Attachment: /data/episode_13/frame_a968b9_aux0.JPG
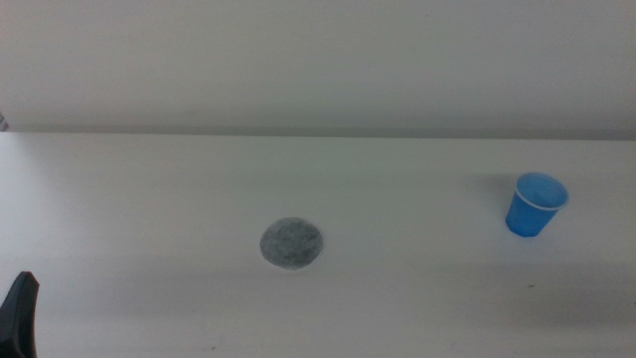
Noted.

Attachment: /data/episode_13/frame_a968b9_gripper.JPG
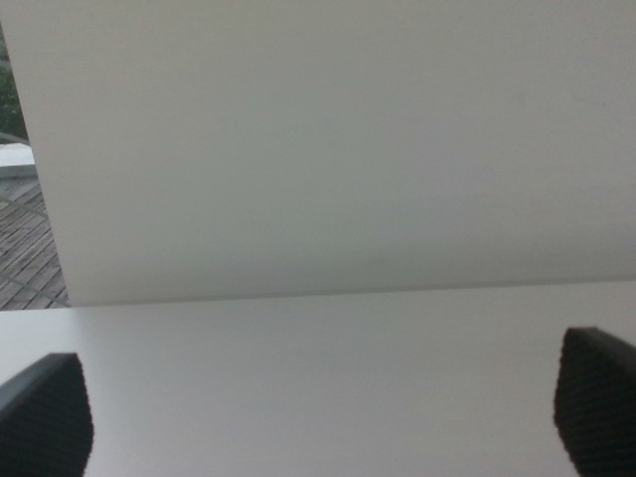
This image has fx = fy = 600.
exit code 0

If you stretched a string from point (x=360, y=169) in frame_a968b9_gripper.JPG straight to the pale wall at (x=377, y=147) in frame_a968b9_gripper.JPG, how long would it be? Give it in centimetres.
2.6 centimetres.
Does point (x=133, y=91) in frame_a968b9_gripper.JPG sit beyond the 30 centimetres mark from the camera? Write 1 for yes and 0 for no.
1
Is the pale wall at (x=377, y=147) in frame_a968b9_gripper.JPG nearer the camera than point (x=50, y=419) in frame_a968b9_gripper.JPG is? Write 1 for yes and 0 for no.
0
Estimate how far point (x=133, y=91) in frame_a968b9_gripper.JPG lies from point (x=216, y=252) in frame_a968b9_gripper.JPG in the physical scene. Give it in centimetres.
18.2 centimetres.
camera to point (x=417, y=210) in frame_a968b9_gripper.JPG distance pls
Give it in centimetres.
62.1 centimetres.
